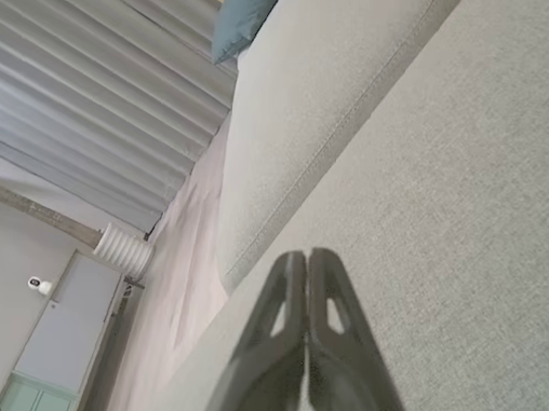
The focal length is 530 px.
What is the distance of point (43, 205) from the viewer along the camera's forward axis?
372.6 cm

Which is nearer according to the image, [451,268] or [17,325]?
[451,268]

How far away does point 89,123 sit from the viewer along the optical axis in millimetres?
4094

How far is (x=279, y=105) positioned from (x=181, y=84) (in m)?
3.271

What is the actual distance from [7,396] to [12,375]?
0.108 meters

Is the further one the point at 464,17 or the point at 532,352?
the point at 464,17

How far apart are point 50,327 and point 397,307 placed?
2890 mm

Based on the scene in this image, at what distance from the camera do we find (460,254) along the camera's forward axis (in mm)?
250

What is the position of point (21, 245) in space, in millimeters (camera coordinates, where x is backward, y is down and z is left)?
(-3600, 268, 1677)

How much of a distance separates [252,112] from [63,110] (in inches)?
133.92

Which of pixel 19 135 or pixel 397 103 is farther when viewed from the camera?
pixel 19 135

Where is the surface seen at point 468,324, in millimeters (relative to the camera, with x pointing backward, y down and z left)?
(-224, 51, -84)

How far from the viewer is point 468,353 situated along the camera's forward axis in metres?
0.218

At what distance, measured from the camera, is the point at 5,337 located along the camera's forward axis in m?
3.019

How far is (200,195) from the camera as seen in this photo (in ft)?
10.934

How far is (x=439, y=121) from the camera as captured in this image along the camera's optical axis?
329mm

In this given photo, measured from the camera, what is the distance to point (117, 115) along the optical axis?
160.31 inches

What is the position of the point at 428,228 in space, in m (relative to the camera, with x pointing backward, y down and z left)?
(-0.281, 0.012, -0.083)

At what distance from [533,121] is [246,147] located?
27.16 inches

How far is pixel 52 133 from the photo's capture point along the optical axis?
4.135 metres

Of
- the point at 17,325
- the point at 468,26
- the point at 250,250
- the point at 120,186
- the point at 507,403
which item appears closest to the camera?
the point at 507,403

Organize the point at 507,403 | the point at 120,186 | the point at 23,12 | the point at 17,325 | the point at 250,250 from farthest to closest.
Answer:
the point at 120,186
the point at 23,12
the point at 17,325
the point at 250,250
the point at 507,403

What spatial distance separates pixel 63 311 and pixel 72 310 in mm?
65
